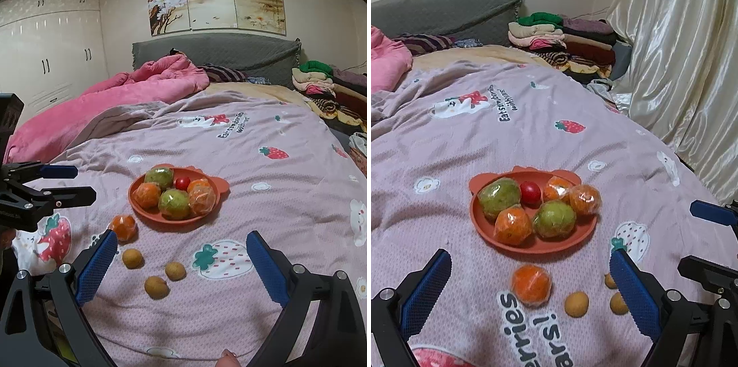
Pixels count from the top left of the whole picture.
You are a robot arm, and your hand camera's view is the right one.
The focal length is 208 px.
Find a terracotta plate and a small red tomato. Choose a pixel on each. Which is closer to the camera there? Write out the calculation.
Terracotta plate: pixel (486, 228), depth ≈ 22.8 cm
Small red tomato: pixel (530, 193), depth ≈ 26.9 cm
Compare the depths: 22.8 < 26.9
Answer: terracotta plate
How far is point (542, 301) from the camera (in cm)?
17.6
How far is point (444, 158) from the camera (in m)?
0.28
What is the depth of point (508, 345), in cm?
15.1
